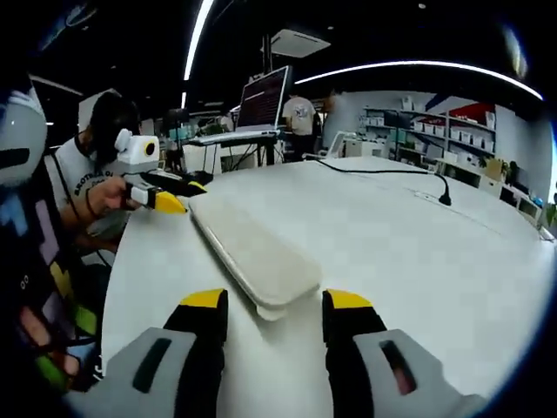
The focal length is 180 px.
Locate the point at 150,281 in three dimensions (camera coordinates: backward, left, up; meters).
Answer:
(-0.136, 0.122, -0.070)

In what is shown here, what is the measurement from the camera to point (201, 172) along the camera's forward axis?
1.440 feet

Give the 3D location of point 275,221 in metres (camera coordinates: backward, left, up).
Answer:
(-0.248, 0.001, -0.017)

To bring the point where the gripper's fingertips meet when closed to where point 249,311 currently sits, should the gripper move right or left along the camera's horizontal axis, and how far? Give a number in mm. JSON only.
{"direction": "left", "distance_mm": 31}

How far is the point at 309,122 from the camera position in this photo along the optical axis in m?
2.302

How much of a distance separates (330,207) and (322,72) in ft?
15.332

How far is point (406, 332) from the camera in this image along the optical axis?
0.083 meters

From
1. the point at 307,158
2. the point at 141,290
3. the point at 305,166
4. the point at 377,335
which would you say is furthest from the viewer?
the point at 307,158

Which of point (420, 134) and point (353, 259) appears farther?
point (420, 134)

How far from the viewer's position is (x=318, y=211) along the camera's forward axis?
277mm

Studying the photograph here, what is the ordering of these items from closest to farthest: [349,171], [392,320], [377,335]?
[377,335], [392,320], [349,171]

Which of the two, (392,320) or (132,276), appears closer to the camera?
(392,320)

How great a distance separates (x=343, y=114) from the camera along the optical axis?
4924 millimetres

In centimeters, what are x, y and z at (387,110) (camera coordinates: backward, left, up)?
(-380.5, -306.0, 271.9)

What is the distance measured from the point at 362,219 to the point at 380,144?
12.043 feet

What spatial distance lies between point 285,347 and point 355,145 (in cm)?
332.0

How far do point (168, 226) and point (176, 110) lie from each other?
377.9cm

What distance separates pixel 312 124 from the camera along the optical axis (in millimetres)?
2360

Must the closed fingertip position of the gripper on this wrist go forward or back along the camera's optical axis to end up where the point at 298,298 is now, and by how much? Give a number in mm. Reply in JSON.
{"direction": "back", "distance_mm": 28}

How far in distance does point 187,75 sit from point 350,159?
4.332 m

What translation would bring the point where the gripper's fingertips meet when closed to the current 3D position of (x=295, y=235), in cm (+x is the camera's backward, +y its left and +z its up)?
(-8.8, -1.1, 2.4)

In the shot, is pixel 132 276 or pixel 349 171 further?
pixel 349 171

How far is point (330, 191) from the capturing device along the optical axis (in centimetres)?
36.2

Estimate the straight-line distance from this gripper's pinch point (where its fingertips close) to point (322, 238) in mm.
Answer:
93

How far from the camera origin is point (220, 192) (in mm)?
368

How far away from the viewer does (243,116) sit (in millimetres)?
722

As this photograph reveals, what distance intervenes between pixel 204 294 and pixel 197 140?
0.480 meters
